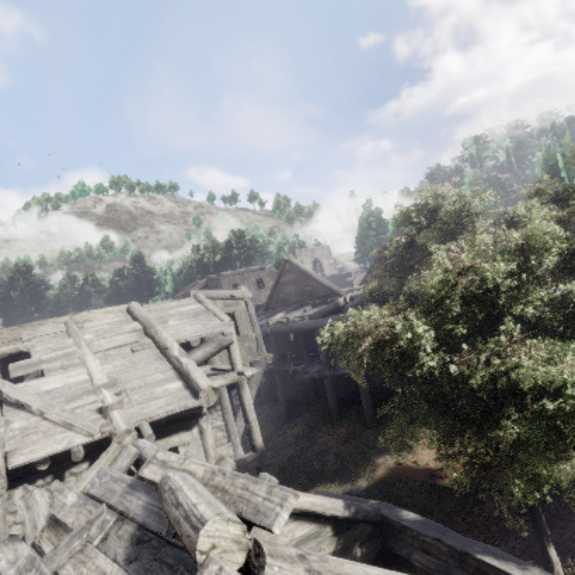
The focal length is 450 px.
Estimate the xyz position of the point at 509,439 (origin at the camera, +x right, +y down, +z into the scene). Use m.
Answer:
(4.11, 2.81, 8.71)

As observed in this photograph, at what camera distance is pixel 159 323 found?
1510 centimetres

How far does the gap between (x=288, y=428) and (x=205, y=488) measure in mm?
20581

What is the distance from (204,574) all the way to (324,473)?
16.4 metres

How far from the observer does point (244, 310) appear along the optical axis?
726 inches

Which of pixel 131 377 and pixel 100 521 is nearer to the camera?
pixel 100 521

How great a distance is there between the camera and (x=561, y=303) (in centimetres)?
942

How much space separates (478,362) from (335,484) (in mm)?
11313

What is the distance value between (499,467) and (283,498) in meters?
5.34

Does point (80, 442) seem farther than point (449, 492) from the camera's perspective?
No

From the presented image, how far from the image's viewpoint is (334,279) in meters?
55.8

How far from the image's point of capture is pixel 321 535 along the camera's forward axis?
913 centimetres

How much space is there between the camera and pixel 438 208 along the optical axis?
18.9 meters

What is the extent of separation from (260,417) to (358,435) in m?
10.4

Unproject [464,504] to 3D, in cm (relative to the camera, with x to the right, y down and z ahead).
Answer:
(542, 662, 1450)

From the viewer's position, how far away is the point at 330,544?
9.01 meters

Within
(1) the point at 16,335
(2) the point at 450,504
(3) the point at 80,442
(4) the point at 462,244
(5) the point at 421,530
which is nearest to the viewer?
(5) the point at 421,530

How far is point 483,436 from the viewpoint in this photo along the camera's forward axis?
395 inches

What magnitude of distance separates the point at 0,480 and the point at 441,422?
8896 mm

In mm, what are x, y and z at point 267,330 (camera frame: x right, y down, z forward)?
(-1238, 2488, 26598)

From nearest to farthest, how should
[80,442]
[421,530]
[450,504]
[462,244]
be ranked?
[421,530] → [80,442] → [462,244] → [450,504]

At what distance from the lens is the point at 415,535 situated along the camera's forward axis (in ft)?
28.7

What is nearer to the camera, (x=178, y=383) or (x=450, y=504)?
(x=178, y=383)
